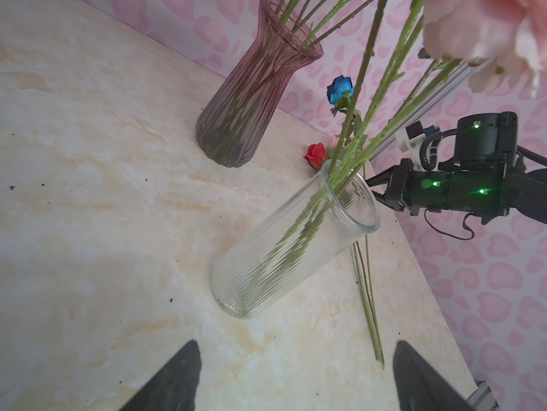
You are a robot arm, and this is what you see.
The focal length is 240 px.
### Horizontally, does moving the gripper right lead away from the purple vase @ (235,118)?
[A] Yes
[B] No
[A] Yes

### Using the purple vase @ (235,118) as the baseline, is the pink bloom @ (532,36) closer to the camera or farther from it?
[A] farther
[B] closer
[B] closer

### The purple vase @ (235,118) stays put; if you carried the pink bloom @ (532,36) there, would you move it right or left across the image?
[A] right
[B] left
[B] left

